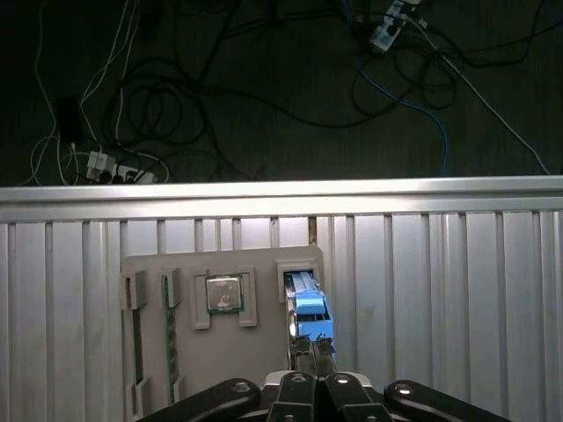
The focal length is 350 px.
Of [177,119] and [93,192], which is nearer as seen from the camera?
[93,192]

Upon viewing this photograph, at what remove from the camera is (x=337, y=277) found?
1.189ft

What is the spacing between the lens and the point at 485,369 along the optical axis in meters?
0.361

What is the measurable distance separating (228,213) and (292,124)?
0.881 metres

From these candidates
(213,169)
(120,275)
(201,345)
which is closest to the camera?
(120,275)

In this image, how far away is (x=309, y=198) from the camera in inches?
14.33

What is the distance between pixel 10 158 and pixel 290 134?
99.0 cm

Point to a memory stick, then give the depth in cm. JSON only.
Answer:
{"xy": [167, 325], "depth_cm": 33.0}

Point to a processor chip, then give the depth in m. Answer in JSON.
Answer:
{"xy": [223, 293], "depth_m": 0.341}

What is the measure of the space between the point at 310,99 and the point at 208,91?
354mm

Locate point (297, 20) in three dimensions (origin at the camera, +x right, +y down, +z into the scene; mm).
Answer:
(56, -667, 1182)

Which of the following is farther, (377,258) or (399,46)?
(399,46)

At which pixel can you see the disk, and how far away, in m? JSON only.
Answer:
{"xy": [307, 304], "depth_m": 0.200}

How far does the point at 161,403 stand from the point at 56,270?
0.574ft

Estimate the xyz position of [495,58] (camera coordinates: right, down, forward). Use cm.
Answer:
(74.3, -54.5, 119.3)

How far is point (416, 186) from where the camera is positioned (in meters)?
0.363

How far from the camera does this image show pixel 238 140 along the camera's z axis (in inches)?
46.63

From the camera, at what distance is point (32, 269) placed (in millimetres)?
361

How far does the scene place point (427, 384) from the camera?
361 mm

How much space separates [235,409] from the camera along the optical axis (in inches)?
3.89

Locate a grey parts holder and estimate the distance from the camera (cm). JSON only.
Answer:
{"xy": [255, 352], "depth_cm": 35.2}
